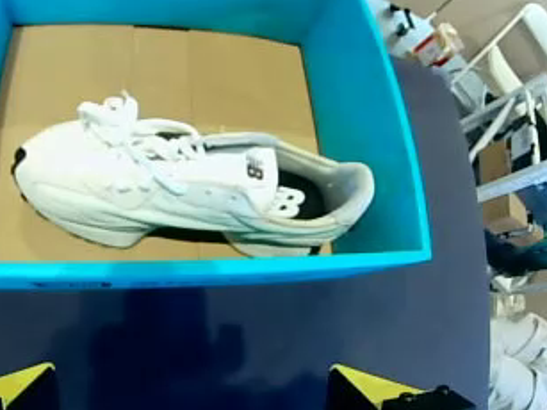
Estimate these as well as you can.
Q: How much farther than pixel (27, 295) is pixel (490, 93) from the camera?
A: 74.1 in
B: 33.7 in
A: A
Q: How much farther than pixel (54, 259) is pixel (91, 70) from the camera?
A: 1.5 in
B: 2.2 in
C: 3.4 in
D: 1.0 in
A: B
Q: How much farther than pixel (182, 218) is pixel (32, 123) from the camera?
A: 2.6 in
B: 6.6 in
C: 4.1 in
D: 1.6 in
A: D
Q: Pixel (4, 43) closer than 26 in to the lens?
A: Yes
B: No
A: A
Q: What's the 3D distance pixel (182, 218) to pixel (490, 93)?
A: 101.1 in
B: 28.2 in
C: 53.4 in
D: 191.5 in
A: A
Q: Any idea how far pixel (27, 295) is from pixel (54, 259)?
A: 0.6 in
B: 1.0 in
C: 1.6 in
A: C
